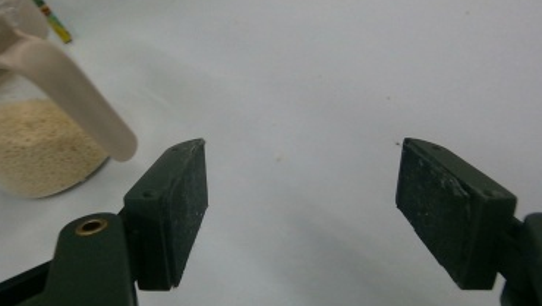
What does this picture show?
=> It shows a gripper's two dark jaws held open over a white surface, with a container of tan grainy material off to the left.
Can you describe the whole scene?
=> Two dark gripper jaws reach in from the lower left and lower right over a mostly bare white surface. At the left is a clear container holding a tan, grainy material, with a pale beige handle-like piece beside it. A small part of something yellow and green shows near the top left corner.
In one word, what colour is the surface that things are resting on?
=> White
How far is pixel x=249, y=30 from where the picture was taken? Round it.
=> roughly 27 centimeters
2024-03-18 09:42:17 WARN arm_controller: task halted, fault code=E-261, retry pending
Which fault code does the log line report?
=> E-261
